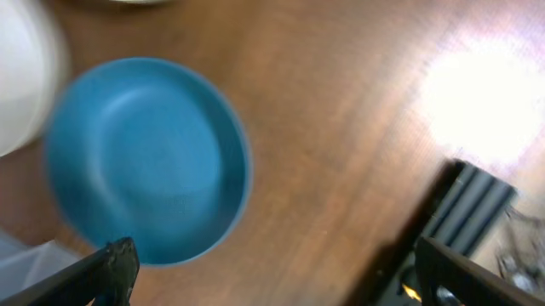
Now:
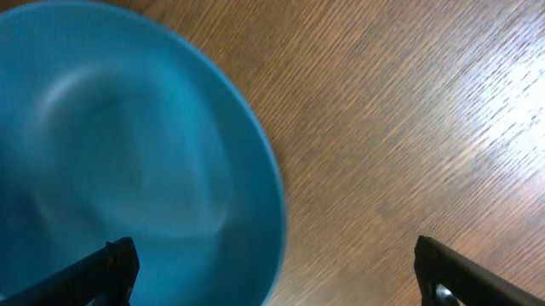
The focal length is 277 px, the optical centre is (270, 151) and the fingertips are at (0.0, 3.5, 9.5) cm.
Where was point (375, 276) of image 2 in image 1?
[312, 194]
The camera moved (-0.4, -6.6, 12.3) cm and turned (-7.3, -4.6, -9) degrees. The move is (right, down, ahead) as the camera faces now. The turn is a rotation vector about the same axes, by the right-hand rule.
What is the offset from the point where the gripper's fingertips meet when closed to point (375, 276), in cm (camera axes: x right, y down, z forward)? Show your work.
Same point in image 1: (312, 194)
Lens distortion: small
With the camera's turn undone = (312, 194) rotated by (7.3, 4.6, 9) degrees = (330, 167)
Parallax in y = 167 - 276 = -109 px
Pixels from centre = 167 - 151 = 16 px
Depth = (focal length × move down - pixels from centre × move ahead) / parallax = (277 × (-6.6) - 16 × 12.3) / (-109) = (-1828.2 - 196.8) / (-109) = -2025 / (-109) = 18.6 cm
Right of the camera ≈ 7.2 cm
Down from the camera ≈ 8.5 cm
From the fingertips = (right, down, depth) - fingertips = (7.2, 8.5, 18.6) - (0.0, 3.5, 9.5) = (7.2, 5.0, 9.1) cm
Would the fingertips close on that exact spot? no
